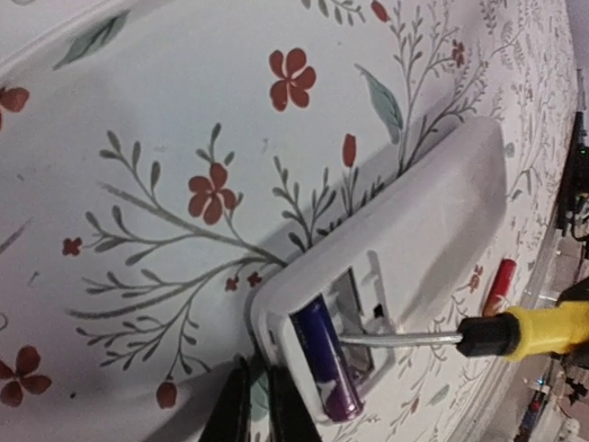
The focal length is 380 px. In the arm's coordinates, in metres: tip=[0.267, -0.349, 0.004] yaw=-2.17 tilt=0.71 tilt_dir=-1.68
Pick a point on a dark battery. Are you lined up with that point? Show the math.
Dark battery: pixel (342, 406)
Going straight down, the gripper lands at: (250, 376)
Gap right in the image: about 0.018 m
Gap up in the image: about -0.008 m
Image right, in the arm's axes = (cos(yaw), sin(yaw)) = (cos(-2.17), sin(-2.17)) = (-0.564, -0.826)
Image up, in the arm's axes = (-sin(yaw), cos(yaw)) = (0.826, -0.564)
Move = gap right * image right + gap up * image up = 0.018 * (-0.564, -0.826) + (-0.008) * (0.826, -0.564) = (-0.017, -0.010) m
New position = tip + move = (0.267, -0.349) + (-0.017, -0.010) = (0.250, -0.359) m
Length of the move = sqrt((-0.017)^2 + (-0.010)^2) = 0.01972 m
Lined up (within 0.02 m)? 0.01972 < 0.02, so yes
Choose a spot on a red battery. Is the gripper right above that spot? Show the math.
Red battery: pixel (505, 274)
Going straight down, the gripper lands at: (250, 376)
Gap right in the image: about 0.198 m
Gap up in the image: about -0.021 m (as if seen from straight overhead; perspective puts the point's pixel above the landing spot)
Image right, in the arm's axes = (cos(yaw), sin(yaw)) = (cos(-2.17), sin(-2.17)) = (-0.564, -0.826)
Image up, in the arm's axes = (-sin(yaw), cos(yaw)) = (0.826, -0.564)
Move = gap right * image right + gap up * image up = 0.198 * (-0.564, -0.826) + (-0.021) * (0.826, -0.564) = (-0.129, -0.152) m
New position = tip + move = (0.267, -0.349) + (-0.129, -0.152) = (0.138, -0.501) m
Length of the move = sqrt((-0.129)^2 + (-0.152)^2) = 0.199 m
Lined up (within 0.02 m)? 0.199 >= 0.02, so no
